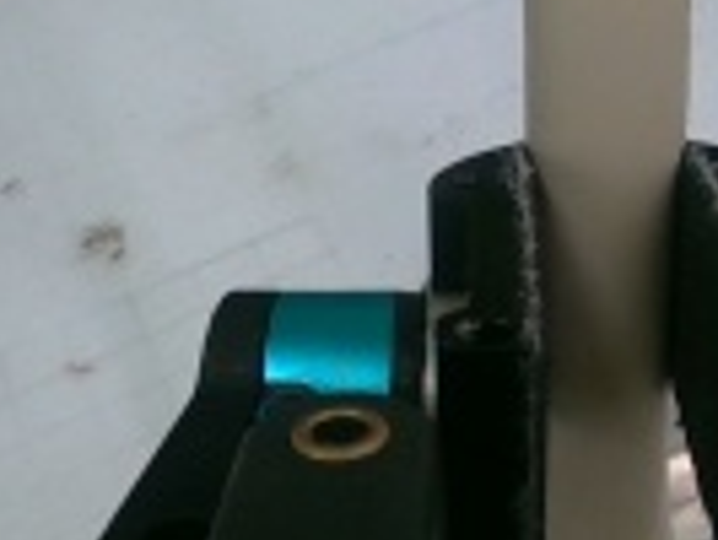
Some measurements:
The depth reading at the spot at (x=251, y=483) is 2.6 inches.
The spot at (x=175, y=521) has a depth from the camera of 2.9 inches.
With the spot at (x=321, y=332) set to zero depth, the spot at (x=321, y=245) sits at 13.5 inches.
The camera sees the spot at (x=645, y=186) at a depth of 4.0 inches.
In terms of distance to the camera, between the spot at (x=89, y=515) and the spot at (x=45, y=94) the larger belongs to the spot at (x=45, y=94).
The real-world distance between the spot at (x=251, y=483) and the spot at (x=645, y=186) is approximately 2.0 inches.
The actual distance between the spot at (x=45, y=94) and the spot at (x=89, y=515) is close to 7.9 inches.
